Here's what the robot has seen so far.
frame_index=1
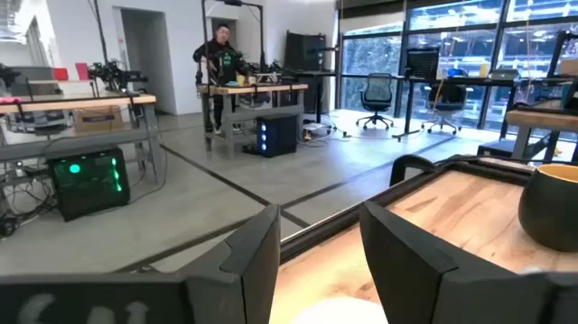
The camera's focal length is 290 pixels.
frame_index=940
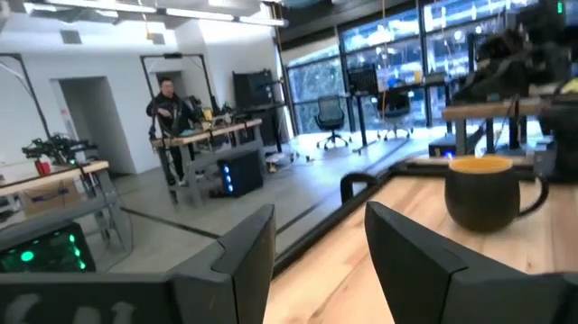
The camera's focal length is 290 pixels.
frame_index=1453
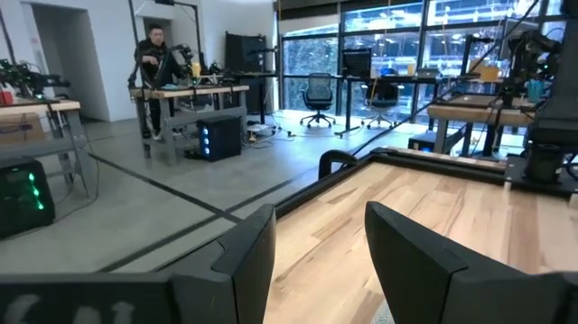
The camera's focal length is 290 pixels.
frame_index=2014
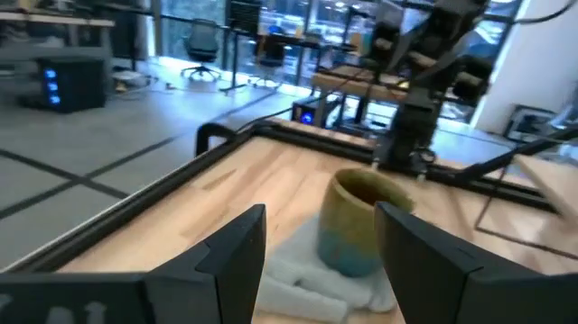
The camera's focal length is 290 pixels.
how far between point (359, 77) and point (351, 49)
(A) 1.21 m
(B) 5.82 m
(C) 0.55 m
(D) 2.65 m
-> A
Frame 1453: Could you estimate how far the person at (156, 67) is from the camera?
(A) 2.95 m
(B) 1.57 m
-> A
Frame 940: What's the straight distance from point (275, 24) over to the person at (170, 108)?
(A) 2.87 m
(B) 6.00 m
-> A
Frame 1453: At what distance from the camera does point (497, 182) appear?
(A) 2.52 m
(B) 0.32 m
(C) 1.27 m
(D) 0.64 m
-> D
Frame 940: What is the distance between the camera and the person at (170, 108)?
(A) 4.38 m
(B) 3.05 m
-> B
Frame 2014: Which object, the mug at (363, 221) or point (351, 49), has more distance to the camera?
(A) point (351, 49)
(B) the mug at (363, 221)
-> A
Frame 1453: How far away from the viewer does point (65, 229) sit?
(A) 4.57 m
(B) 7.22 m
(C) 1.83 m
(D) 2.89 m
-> C
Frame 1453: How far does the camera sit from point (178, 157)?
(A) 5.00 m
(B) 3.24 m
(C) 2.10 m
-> B
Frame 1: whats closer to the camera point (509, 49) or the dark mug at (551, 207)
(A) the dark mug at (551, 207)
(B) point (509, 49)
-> A
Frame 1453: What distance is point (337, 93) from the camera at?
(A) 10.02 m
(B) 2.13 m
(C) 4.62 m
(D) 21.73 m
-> C
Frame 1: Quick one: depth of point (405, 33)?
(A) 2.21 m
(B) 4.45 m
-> B
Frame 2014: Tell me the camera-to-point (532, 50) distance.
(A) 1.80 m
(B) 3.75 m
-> B
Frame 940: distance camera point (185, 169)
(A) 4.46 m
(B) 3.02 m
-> B
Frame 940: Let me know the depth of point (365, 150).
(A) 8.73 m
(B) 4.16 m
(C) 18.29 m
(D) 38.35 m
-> B
